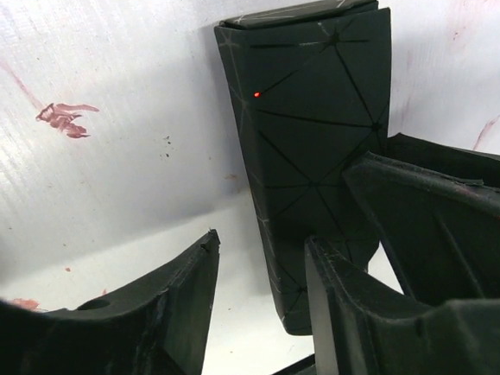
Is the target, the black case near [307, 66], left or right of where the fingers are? right
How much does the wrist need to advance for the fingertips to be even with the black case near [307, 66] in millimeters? 24
